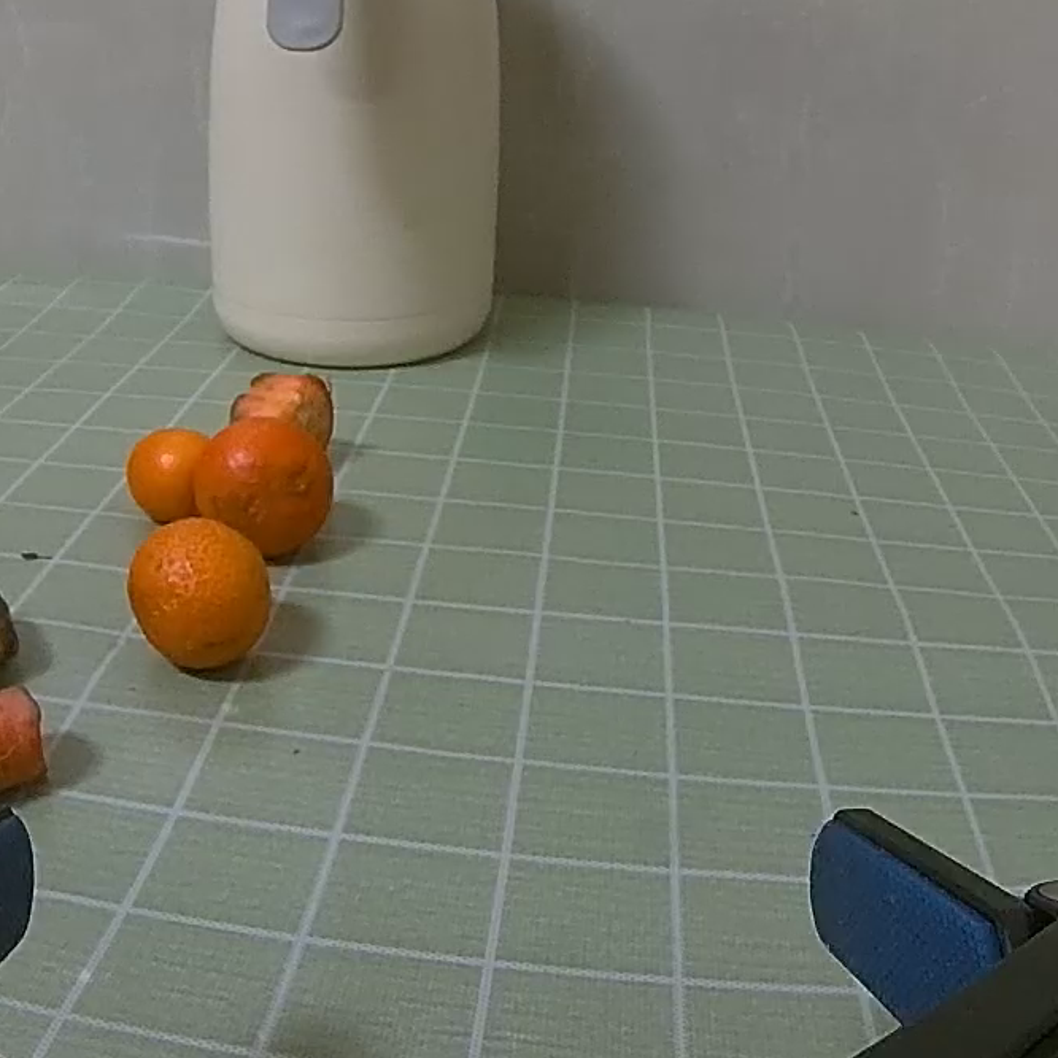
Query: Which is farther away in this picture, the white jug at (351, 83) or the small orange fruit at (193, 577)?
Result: white jug
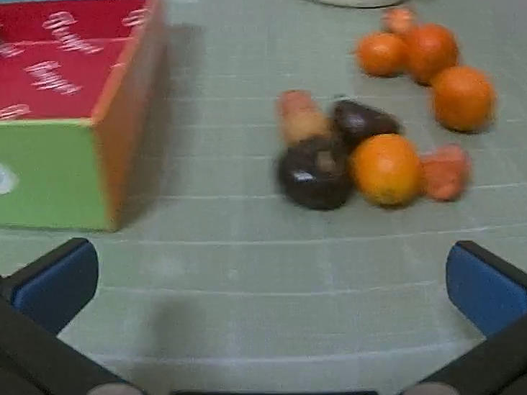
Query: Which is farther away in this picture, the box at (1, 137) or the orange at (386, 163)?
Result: orange
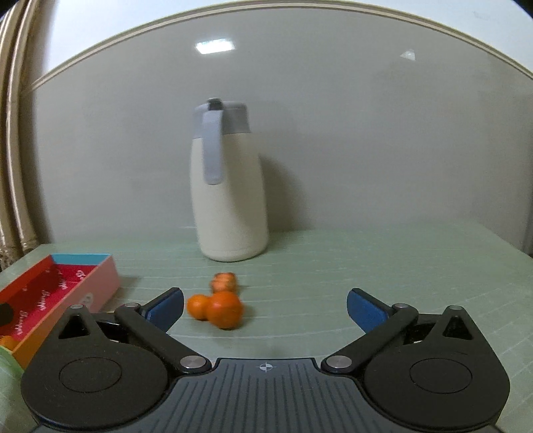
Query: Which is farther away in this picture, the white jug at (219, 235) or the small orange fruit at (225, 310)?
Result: white jug
